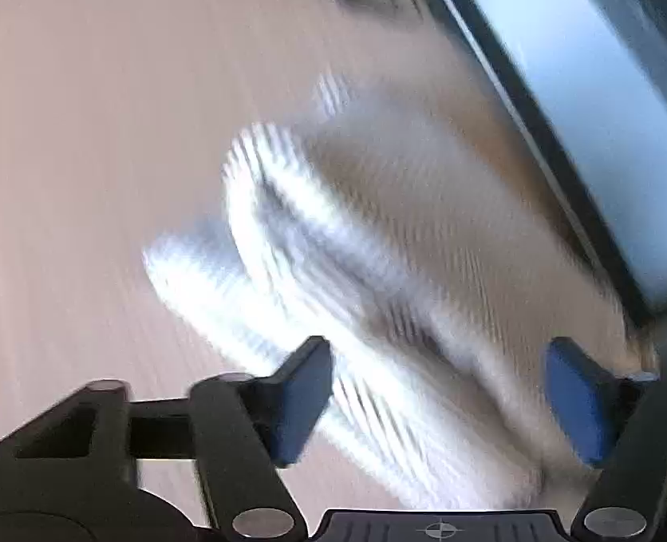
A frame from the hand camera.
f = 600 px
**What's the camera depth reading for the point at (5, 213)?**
about 20.4 cm

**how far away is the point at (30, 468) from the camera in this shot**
about 7.3 cm

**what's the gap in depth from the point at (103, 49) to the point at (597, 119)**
about 11.4 cm

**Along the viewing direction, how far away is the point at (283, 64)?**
about 33.2 cm

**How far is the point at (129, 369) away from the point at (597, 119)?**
about 33.7 cm

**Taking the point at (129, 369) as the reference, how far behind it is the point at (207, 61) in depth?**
about 9.6 cm

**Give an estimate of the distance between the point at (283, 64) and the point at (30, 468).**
about 29.6 cm

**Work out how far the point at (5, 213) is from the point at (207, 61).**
about 14.2 cm

